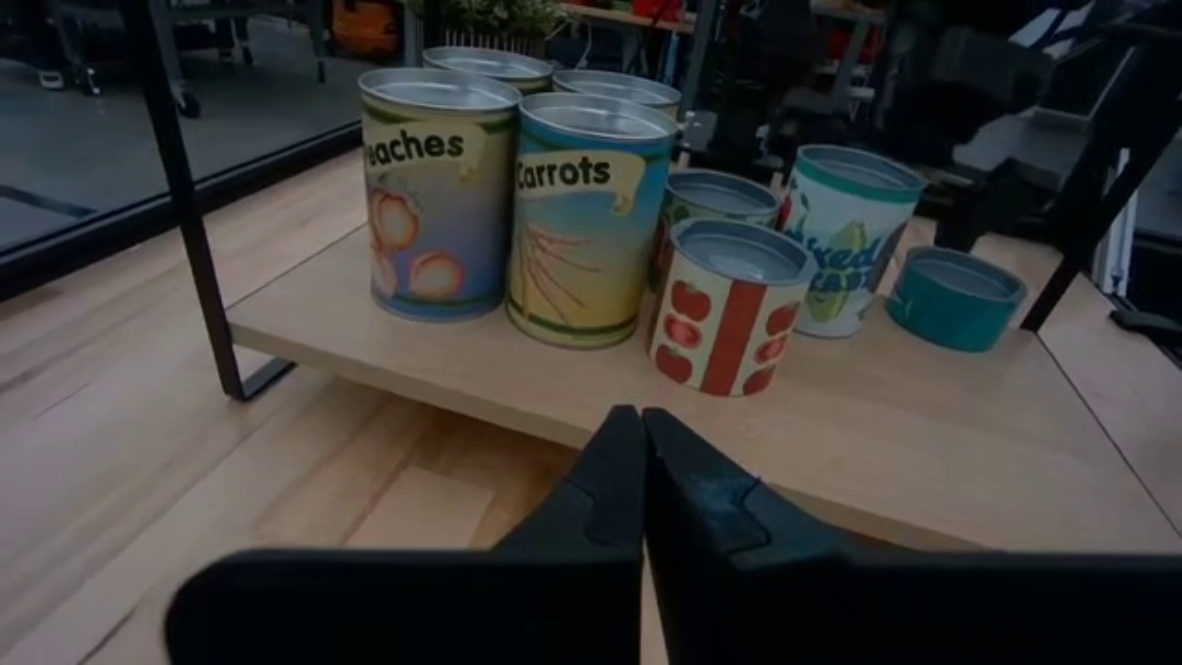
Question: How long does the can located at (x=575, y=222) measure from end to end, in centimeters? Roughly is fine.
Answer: 12 centimeters

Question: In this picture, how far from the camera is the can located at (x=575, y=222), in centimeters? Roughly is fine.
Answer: 25 centimeters

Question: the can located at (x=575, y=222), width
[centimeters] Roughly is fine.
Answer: 6 centimeters

